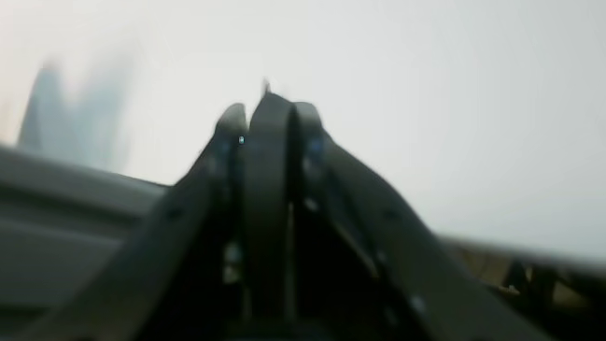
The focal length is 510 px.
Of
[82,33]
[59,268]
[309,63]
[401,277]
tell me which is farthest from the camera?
[82,33]

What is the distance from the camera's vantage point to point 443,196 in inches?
6.93

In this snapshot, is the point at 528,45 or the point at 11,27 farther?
the point at 11,27

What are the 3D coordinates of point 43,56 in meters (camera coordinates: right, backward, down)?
(-0.180, -0.358, -0.079)

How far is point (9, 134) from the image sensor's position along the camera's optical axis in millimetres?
364

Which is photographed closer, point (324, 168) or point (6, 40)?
point (324, 168)

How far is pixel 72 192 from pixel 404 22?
0.135 meters

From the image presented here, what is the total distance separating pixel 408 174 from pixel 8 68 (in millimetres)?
336

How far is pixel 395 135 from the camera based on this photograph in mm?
191

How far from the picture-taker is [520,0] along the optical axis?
0.177 m

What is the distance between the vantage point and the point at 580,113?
0.158 metres

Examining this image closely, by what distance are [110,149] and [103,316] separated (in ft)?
0.794

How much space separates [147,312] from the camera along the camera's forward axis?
63 mm

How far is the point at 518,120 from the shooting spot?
16.8 cm

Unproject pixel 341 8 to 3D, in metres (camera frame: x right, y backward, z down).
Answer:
(0.016, -0.217, -0.069)

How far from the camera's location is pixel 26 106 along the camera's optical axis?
357mm

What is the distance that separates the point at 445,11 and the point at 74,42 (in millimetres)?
252

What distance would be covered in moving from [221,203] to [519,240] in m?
0.110

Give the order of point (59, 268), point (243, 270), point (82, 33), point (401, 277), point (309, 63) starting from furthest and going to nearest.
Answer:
point (82, 33), point (309, 63), point (59, 268), point (243, 270), point (401, 277)

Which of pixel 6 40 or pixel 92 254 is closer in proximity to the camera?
pixel 92 254

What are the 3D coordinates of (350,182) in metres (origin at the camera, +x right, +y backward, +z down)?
(0.008, -0.089, 0.002)

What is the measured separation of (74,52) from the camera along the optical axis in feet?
1.099

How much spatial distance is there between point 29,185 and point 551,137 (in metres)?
0.157
